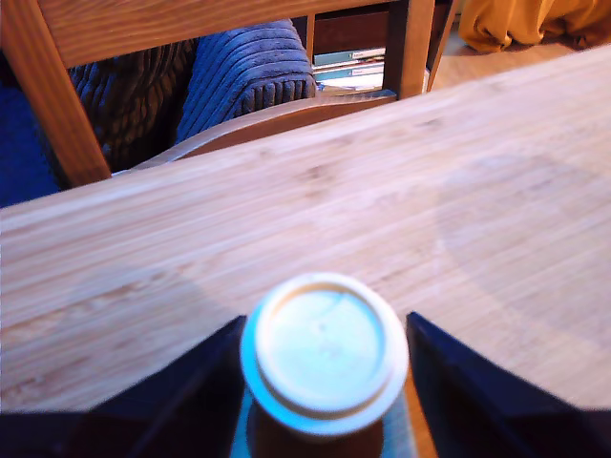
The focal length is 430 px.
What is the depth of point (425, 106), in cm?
21.6
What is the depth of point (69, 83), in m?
0.283
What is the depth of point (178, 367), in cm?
9.5
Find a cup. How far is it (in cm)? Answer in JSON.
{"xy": [323, 345], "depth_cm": 9.2}
